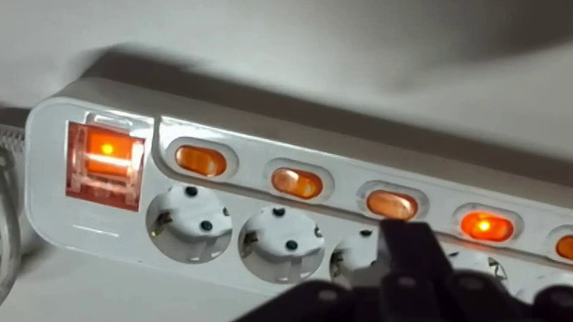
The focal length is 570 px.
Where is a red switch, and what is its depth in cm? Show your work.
Position in the image: (105, 163)
Edge pixels: (67, 161), (141, 171)
Apparent size = sqrt((141 - 67)^2 + (171 - 161)^2) = 75 px
True size ≈ 3.2 cm
Depth = focal length * true size / apparent size = 570 * 3.2 / 75 = 24.3 cm
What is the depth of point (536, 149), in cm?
26.5
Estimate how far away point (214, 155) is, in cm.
24.1
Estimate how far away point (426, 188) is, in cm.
24.1
